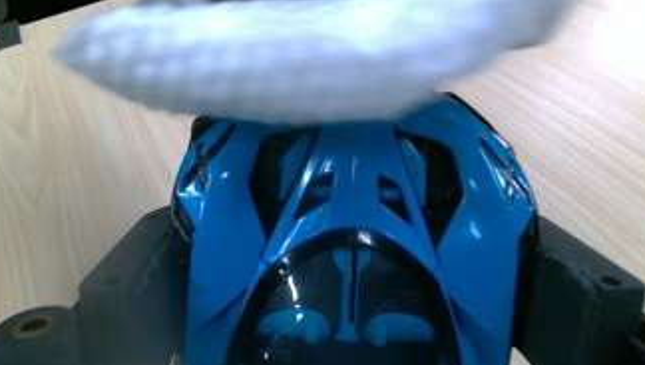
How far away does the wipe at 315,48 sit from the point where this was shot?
about 0.06m
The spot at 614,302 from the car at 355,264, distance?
about 0.04m
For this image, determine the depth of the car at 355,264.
about 0.07m
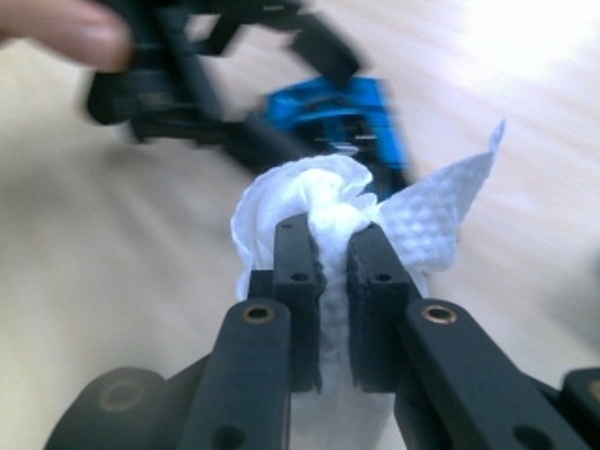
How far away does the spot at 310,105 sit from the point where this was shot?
about 0.22m
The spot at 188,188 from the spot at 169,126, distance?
about 0.09m
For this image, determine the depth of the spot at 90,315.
about 0.18m
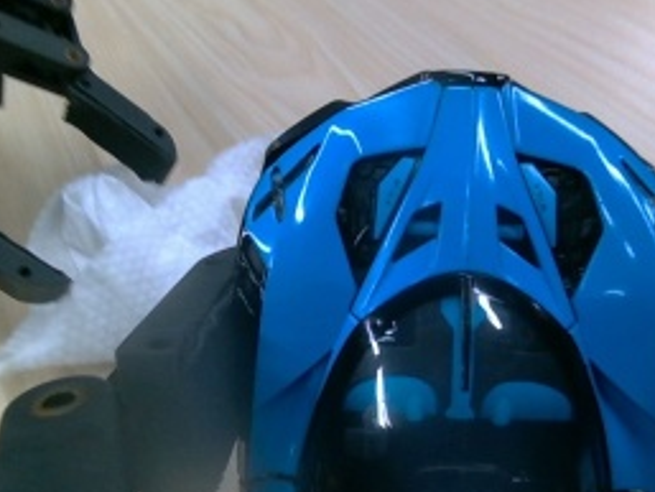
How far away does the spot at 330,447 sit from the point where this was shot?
about 0.07m
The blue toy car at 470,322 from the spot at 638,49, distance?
about 0.25m
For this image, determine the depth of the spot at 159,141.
about 0.20m
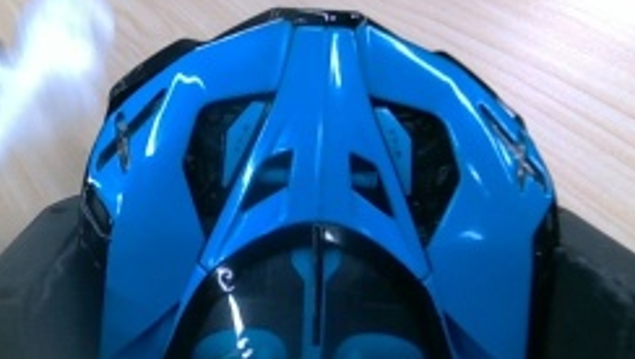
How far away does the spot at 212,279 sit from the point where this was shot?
about 0.07m
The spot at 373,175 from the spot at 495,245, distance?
about 0.02m
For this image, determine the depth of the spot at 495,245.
about 0.07m
